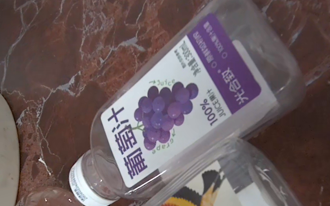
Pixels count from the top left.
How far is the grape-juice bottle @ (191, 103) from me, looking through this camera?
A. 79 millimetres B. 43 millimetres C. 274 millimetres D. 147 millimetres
D
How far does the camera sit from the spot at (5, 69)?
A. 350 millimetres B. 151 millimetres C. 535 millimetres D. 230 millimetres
A
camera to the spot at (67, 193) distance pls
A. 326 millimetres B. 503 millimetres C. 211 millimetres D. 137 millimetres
C
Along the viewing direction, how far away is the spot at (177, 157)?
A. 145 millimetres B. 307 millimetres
A
